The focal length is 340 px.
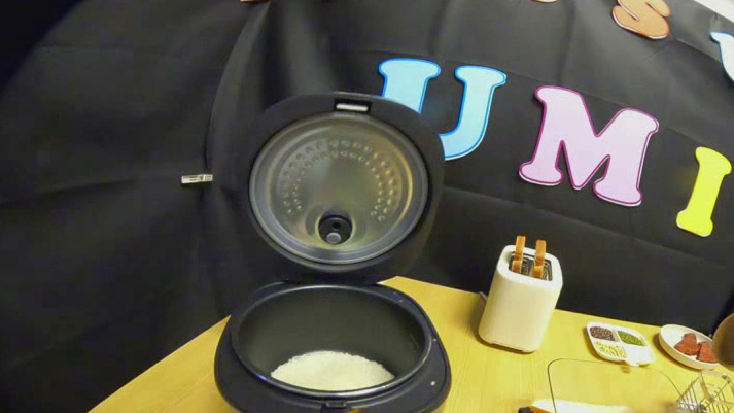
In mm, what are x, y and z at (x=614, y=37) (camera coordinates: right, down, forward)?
(625, -605, 621)

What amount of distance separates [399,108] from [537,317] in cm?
45.0

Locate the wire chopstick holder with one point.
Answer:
(706, 400)

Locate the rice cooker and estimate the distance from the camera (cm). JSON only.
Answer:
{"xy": [333, 382], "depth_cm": 34.6}

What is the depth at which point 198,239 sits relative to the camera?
93.8 centimetres

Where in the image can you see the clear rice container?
[610,398]

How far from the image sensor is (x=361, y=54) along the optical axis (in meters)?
0.85

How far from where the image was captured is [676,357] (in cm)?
39.9

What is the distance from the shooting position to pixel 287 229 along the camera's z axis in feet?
1.33

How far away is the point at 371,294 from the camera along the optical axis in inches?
15.73

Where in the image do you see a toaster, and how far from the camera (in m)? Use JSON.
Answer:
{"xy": [520, 300], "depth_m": 0.489}

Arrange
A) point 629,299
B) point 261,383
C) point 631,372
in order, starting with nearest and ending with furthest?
point 261,383 < point 631,372 < point 629,299

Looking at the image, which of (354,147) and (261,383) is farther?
(354,147)

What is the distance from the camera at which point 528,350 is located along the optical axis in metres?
0.49

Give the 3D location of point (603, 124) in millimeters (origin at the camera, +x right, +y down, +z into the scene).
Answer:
(577, -276, 664)

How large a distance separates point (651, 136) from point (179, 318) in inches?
58.35

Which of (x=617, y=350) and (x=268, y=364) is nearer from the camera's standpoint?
(x=268, y=364)

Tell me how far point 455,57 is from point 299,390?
0.87 metres

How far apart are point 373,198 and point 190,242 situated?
0.77 meters

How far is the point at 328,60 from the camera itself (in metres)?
0.88

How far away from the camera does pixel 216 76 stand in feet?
2.89
